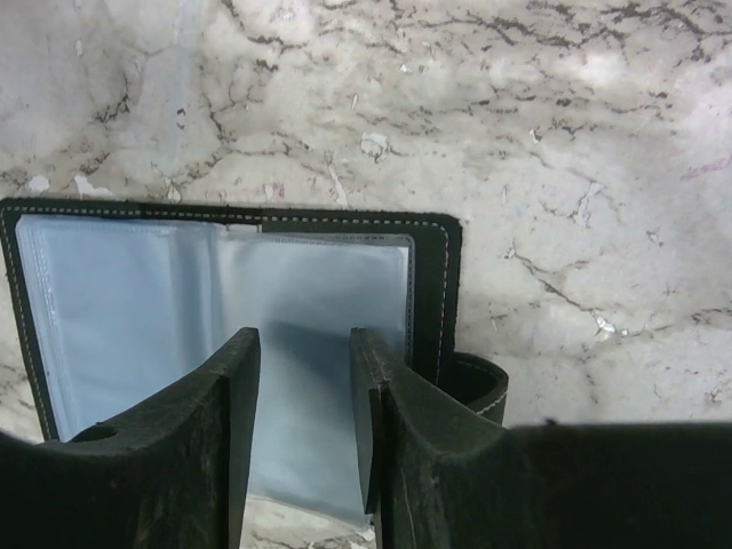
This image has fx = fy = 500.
Input: Find the depth of the surface at (643, 244). (in cm) Answer in JSON.
Output: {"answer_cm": 13.5}
Input: Using depth, how far is the surface at (120, 37) from the surface at (643, 244) in cm? Answer in JSON.
Output: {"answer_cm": 16.1}
Input: Estimate the camera's range to the surface at (120, 37). (in cm) Answer in JSON.
Output: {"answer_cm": 14.6}
Input: How far from the camera would you say the surface at (34, 104) is in cm? Answer in JSON.
Output: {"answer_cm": 15.7}
Input: Can you tell how far the surface at (578, 486) is from the camera in cm? Answer in JSON.
Output: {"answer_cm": 3.2}
